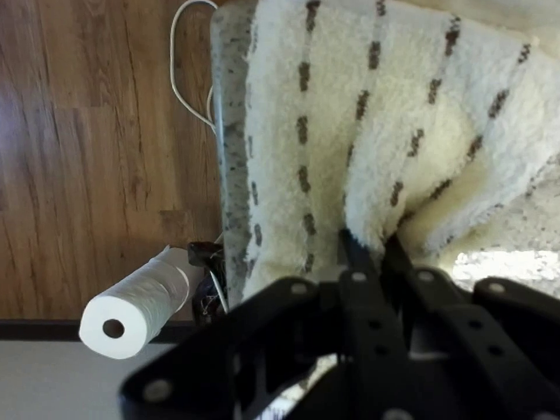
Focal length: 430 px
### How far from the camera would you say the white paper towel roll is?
Around 78.7 cm

